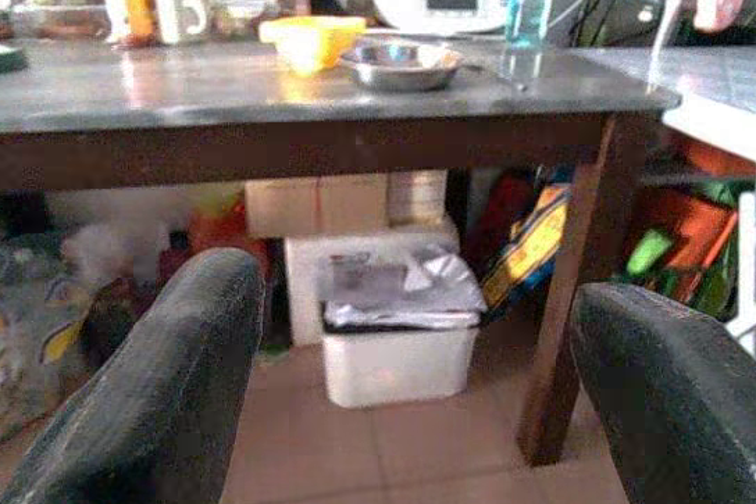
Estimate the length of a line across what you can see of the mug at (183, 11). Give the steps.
True size ≈ 7.1 cm
Opposite edges: (159, 15), (205, 8)
Apparent size = √((205 - 159)² + (15 - 8)²) = 47 px
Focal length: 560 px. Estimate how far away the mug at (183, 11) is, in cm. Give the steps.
Distance = focal length × true size / apparent size = 560 × 7.1 / 47 = 84.6 cm
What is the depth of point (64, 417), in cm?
6.4
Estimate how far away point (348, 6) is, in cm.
113.8
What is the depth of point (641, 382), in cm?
8.0
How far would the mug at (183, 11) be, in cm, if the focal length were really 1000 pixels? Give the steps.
Distance = focal length × true size / apparent size = 1000 × 7.1 / 47 = 151.1 cm
